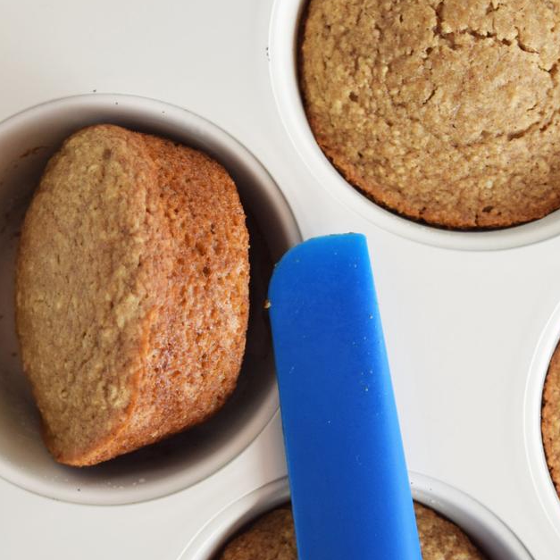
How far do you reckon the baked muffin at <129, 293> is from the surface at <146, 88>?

~4.1 centimeters

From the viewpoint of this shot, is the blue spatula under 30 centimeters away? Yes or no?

Yes

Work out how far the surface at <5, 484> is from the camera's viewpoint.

19.5 centimeters.

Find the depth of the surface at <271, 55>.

Looks like 19.9 centimeters.

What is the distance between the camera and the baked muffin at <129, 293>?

The baked muffin at <129, 293> sits about 17.9 centimeters away.

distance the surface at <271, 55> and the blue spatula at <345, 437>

Close to 6.7 centimeters.

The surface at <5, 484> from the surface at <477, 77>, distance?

It comes to 10.7 centimeters.

